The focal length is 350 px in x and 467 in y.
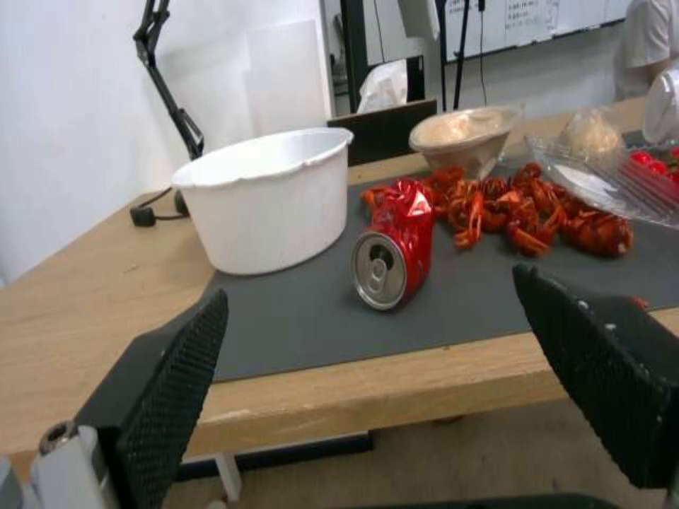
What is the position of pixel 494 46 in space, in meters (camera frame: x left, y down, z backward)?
(-1.098, -1.113, -2.394)

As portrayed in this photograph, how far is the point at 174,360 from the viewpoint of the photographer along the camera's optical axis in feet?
0.278

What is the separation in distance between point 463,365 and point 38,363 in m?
0.394

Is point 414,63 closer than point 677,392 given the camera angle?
No

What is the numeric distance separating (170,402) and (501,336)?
239mm

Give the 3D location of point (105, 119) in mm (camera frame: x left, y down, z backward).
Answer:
(541, -241, -788)

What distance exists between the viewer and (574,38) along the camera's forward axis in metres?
2.532

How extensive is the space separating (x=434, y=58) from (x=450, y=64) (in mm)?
126

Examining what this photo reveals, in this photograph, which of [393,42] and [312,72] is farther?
[393,42]

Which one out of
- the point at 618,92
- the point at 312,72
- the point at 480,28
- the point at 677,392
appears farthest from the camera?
the point at 480,28

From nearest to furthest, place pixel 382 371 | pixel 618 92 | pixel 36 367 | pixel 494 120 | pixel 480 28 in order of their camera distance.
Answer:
1. pixel 382 371
2. pixel 36 367
3. pixel 494 120
4. pixel 618 92
5. pixel 480 28

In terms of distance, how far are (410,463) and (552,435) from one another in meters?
0.454

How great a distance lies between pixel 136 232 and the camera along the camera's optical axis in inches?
23.97

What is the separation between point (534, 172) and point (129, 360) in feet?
1.532

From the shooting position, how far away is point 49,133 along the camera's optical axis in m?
0.793

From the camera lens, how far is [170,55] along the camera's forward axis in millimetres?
759

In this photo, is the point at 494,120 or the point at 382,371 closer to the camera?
the point at 382,371

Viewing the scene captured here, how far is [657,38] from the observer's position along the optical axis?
1510 millimetres

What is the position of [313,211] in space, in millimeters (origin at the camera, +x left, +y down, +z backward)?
(28, -39, -384)

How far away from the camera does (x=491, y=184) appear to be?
0.430 metres

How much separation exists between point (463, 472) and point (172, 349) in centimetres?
114.6

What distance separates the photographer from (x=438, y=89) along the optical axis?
8.587ft

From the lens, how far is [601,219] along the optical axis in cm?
31.0
